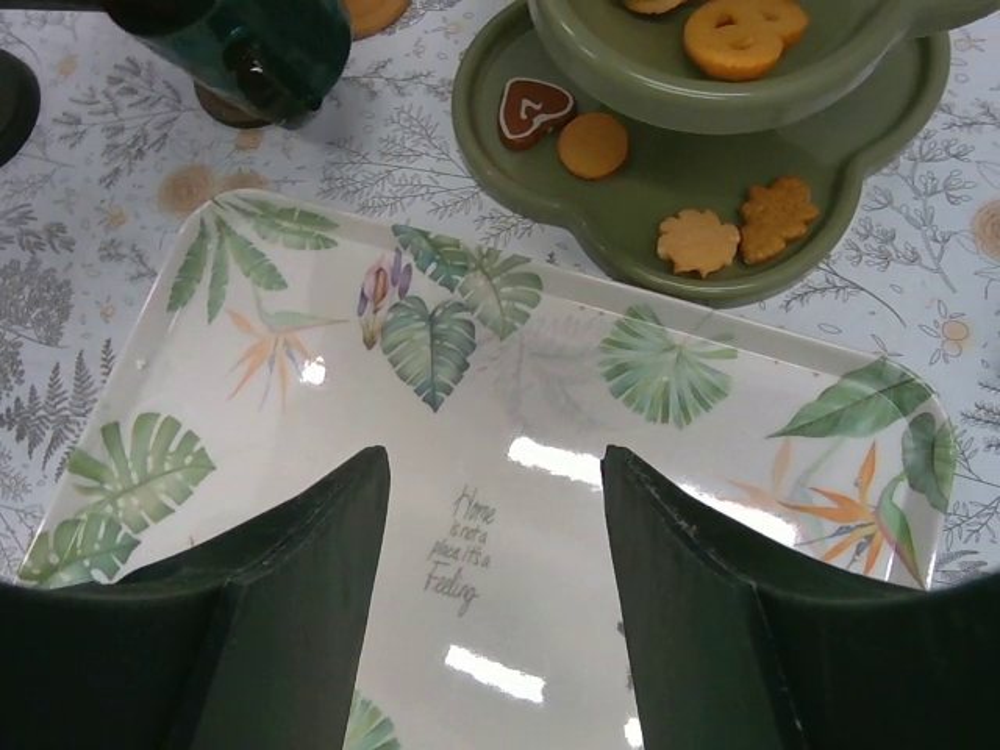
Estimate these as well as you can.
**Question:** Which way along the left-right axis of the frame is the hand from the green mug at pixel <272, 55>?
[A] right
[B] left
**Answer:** A

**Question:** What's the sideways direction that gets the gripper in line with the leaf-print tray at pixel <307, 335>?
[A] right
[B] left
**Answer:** B

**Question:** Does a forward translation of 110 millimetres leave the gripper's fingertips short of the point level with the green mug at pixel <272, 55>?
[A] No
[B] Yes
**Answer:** B

